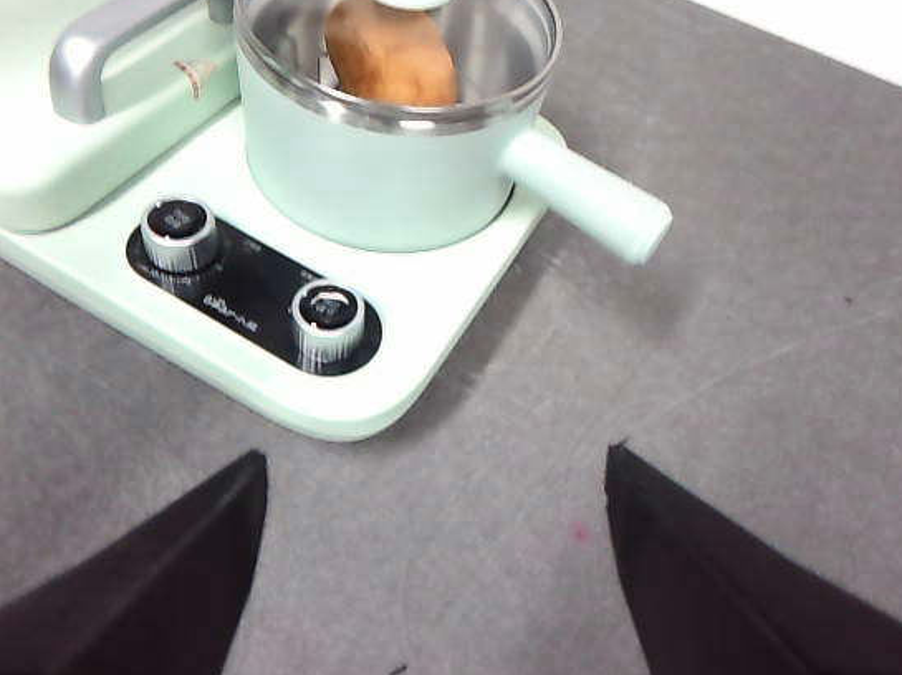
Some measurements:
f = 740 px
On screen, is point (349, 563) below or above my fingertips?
Below.
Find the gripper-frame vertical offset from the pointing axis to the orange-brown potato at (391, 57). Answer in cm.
Up by 4.8 centimetres.
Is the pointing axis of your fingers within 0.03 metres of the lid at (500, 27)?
No.
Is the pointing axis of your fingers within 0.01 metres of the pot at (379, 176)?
No.
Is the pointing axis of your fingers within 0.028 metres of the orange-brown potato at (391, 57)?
No.
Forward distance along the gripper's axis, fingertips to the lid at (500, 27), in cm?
Approx. 31.1 centimetres.
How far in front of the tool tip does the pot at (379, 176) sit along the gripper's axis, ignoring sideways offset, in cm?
Approx. 23.6 centimetres.
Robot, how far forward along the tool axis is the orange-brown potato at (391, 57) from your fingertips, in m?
Approx. 0.272 metres.
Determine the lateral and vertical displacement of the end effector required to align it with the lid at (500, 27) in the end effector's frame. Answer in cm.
Right by 3.4 centimetres, then up by 6.1 centimetres.
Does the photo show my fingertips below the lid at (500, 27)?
Yes.
